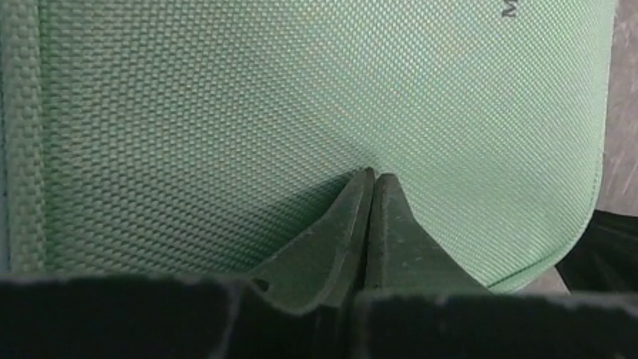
- Are the gripper and the green fabric located at column 235, row 29 aligned to within 40 millimeters? True or false?
= False.
